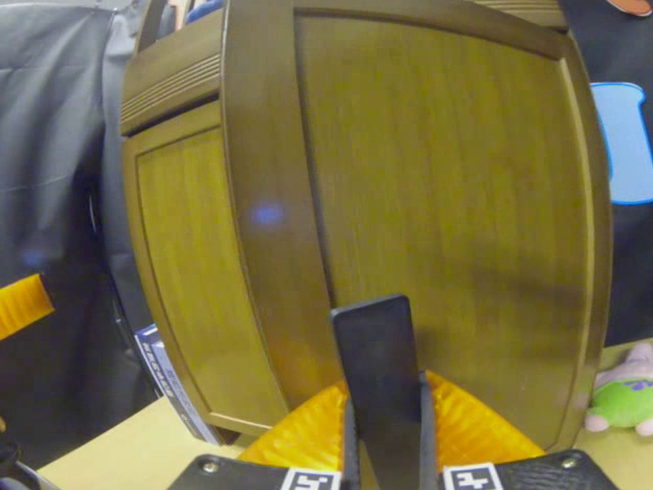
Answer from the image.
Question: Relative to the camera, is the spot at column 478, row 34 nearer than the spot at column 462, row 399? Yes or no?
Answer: No.

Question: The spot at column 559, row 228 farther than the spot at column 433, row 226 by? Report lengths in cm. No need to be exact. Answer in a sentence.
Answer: The front-to-back separation from the spot at column 433, row 226 back to the spot at column 559, row 228 is 3 centimetres.

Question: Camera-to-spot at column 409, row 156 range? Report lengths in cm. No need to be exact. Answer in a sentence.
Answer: Judging by eye, the spot at column 409, row 156 is 16 centimetres from the camera.

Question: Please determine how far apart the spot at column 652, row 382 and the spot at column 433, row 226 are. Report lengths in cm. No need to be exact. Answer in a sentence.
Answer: The Euclidean distance from the spot at column 652, row 382 to the spot at column 433, row 226 measures 50 centimetres.

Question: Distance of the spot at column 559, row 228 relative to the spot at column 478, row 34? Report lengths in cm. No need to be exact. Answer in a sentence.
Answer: The spot at column 478, row 34 and the spot at column 559, row 228 are 17 centimetres apart.

